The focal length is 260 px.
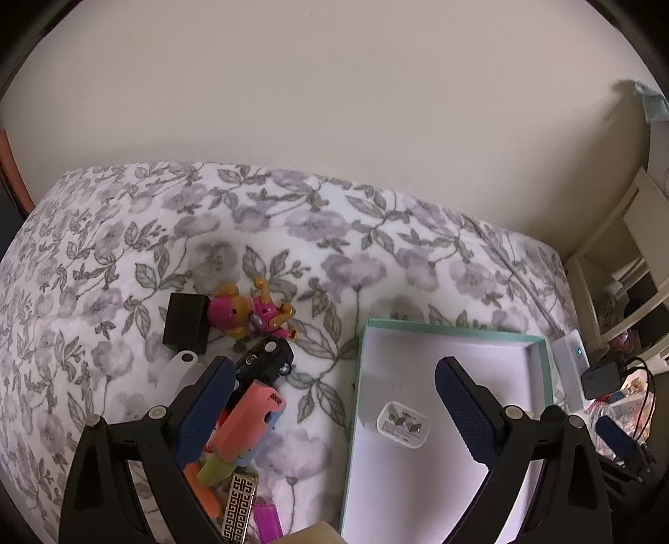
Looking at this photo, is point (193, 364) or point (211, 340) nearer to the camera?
point (193, 364)

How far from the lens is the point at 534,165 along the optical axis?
0.28 m

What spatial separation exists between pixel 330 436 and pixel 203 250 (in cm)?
24.4

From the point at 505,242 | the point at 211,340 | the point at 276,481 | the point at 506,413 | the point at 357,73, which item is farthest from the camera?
the point at 505,242

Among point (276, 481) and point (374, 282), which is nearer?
point (276, 481)

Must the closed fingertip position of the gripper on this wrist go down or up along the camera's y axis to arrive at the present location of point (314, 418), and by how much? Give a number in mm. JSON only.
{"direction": "down", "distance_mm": 78}

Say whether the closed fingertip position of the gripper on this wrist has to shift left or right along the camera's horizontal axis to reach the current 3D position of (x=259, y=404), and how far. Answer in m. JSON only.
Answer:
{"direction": "left", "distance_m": 0.055}

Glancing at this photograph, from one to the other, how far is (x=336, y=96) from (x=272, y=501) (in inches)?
18.16

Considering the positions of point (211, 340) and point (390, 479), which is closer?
point (390, 479)

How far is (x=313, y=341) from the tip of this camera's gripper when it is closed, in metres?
0.11

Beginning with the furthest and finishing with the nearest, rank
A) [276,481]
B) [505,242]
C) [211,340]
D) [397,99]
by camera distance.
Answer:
[505,242] > [397,99] > [211,340] > [276,481]

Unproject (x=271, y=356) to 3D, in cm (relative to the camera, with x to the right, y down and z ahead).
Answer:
(-4.9, 5.5, 19.7)

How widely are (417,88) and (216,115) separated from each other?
305mm

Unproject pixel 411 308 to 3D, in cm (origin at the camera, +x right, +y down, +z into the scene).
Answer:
(8.4, 2.2, 26.8)

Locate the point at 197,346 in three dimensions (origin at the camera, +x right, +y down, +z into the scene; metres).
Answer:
(-0.121, 0.052, 0.201)

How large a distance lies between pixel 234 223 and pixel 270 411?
23.0 centimetres

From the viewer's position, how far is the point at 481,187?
345 millimetres

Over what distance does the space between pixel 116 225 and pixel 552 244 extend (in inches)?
31.83

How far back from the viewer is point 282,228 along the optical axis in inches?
12.03

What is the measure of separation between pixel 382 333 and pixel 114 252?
1.213 feet

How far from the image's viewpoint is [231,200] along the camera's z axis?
1.070 feet

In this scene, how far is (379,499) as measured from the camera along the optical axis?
0.537ft

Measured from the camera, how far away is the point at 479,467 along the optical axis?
0.18m

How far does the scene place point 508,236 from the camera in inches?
14.17

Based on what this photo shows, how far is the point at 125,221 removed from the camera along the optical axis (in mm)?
292

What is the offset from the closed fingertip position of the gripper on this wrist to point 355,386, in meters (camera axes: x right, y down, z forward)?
(0.019, 0.048, 0.076)

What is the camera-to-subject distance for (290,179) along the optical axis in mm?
361
